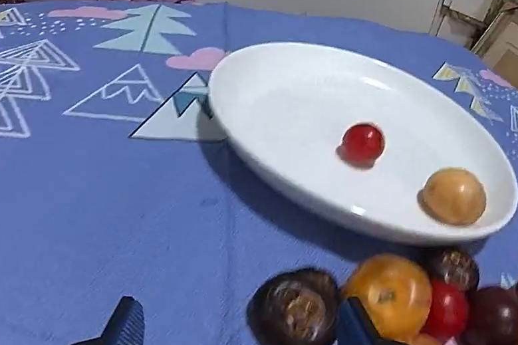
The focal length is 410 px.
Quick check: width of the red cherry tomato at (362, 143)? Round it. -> 3 cm or so.
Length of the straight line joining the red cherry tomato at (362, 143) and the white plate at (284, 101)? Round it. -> approx 9 cm
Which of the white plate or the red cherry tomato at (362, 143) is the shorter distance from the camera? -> The red cherry tomato is closest.
